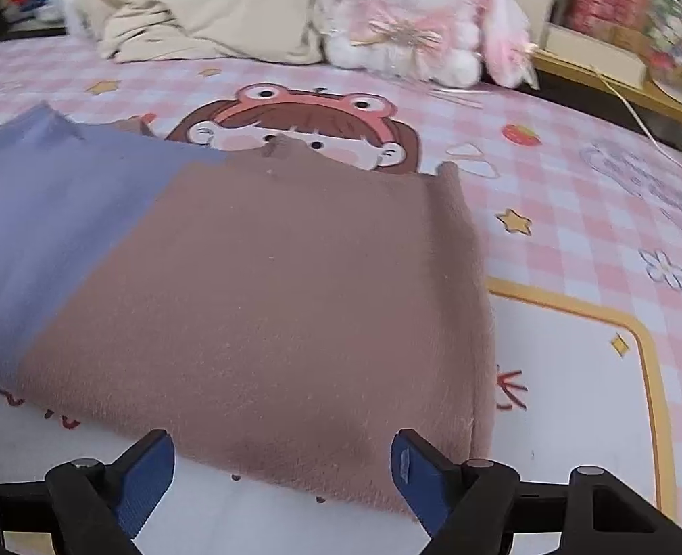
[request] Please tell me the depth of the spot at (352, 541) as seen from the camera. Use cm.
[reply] 18
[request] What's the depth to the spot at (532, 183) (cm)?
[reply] 38
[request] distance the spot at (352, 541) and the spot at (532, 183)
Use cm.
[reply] 30
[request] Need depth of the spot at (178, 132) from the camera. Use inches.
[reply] 15
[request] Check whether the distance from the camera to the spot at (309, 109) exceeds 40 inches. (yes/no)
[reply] no
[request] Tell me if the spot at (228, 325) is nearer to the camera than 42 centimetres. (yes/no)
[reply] yes
